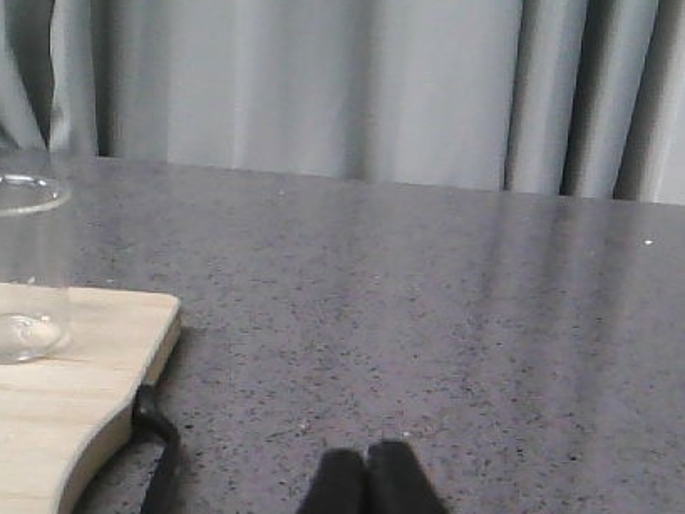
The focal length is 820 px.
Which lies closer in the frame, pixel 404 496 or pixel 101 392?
pixel 404 496

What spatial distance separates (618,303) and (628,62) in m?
0.29

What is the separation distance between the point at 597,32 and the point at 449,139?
149 millimetres

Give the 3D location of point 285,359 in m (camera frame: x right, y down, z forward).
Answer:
(-0.026, 0.047, 0.373)

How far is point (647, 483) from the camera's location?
0.30 m

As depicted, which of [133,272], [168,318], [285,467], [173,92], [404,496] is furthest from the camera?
[173,92]

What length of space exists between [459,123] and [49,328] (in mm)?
449

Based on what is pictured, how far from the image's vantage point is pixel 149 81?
71.1cm

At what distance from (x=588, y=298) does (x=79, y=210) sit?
335mm

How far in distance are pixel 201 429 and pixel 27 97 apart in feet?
1.52

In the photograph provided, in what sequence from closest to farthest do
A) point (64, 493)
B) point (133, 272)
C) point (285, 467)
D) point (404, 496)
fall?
point (404, 496) < point (64, 493) < point (285, 467) < point (133, 272)

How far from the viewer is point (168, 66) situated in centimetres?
70.8

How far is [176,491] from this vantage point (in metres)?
0.28

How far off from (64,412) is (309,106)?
448mm

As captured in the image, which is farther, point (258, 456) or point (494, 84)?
point (494, 84)

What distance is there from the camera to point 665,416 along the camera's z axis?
0.35 m

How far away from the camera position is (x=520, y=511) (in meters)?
0.28

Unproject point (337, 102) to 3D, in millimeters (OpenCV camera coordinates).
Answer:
(-4, -128, 688)

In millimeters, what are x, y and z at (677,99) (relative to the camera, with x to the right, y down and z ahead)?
(278, -130, 678)

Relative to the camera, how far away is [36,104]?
0.69m

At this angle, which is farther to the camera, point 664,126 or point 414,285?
point 664,126

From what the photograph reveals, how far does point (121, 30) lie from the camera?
0.69 metres

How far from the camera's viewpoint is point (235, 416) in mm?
324
